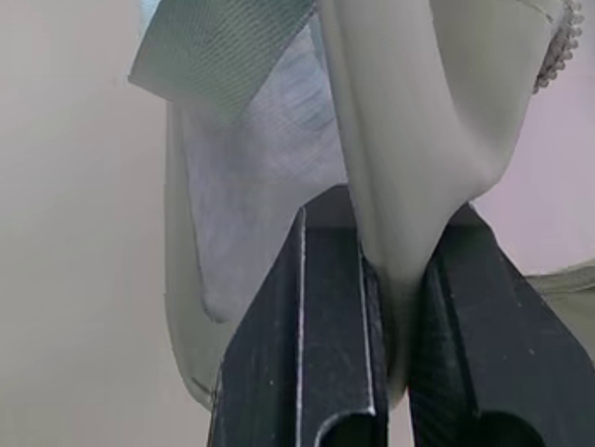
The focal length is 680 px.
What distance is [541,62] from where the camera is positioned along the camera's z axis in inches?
3.51

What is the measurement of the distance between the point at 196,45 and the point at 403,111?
0.067m

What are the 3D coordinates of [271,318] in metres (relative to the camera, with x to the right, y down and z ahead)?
(-0.002, 0.009, 0.068)

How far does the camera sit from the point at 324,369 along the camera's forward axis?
6.2 centimetres

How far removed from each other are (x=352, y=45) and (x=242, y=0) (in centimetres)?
4.9

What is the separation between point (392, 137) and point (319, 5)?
1.7 cm

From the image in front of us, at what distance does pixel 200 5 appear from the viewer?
0.120 metres

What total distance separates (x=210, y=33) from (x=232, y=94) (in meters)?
0.013

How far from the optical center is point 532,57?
0.087 meters

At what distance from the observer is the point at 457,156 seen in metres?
0.075

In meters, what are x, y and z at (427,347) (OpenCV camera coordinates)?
(0.013, 0.012, 0.069)

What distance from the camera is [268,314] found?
6.8cm

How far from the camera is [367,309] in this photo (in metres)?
0.066

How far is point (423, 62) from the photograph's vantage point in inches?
2.87

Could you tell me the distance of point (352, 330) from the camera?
0.064 metres

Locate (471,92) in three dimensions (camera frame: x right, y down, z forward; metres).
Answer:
(0.022, -0.017, 0.084)
